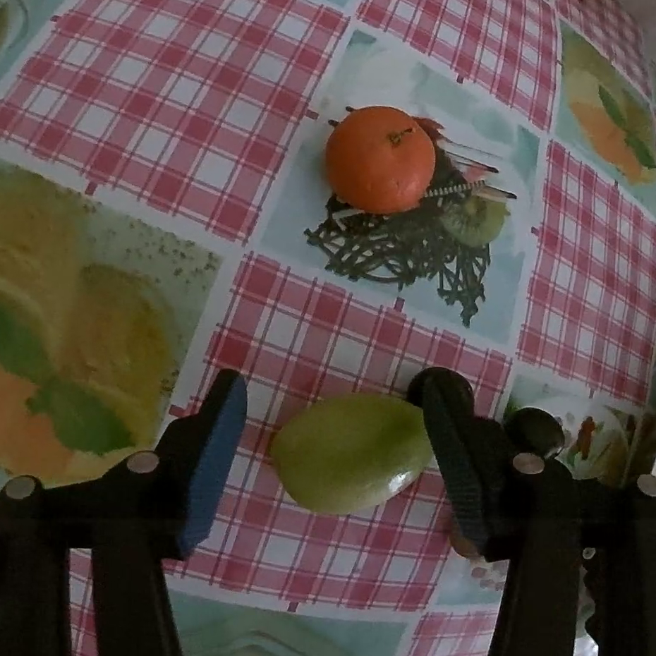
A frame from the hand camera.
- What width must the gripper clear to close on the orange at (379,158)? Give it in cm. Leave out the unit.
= 3.9
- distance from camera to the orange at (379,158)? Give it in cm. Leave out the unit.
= 14.0
